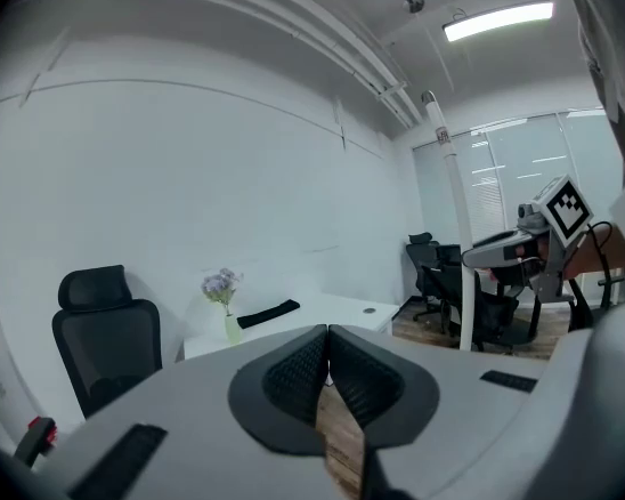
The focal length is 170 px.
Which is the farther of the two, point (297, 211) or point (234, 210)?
point (297, 211)

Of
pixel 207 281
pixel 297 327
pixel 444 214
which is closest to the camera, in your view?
pixel 207 281

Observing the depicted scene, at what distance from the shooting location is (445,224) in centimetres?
189.4

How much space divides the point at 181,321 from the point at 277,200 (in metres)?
0.84

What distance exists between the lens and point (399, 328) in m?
1.76

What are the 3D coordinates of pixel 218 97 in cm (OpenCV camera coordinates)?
(-59.3, -91.0, 76.8)

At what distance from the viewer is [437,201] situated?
1.93 metres

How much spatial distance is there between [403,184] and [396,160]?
1.334 ft

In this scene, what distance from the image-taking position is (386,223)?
1.90 metres

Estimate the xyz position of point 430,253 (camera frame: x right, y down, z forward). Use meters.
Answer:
(1.488, 0.062, 1.890)

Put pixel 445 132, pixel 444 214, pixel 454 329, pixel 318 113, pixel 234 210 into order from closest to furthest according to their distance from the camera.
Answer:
1. pixel 445 132
2. pixel 234 210
3. pixel 454 329
4. pixel 318 113
5. pixel 444 214

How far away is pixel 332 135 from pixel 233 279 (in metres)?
1.45

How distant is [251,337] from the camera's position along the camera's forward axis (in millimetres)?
703

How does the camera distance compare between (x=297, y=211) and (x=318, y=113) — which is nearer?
(x=297, y=211)

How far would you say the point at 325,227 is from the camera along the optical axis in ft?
4.23

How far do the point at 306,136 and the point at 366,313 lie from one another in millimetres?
1305

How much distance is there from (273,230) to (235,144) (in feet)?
1.82

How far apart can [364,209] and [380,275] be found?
2.425 ft

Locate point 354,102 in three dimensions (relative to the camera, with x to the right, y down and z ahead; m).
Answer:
(0.481, -1.834, 1.679)

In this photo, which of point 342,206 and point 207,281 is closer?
point 207,281

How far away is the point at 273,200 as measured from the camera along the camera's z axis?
1.03 metres

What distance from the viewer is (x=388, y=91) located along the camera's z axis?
4.288ft

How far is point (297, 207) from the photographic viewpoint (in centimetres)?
113.6
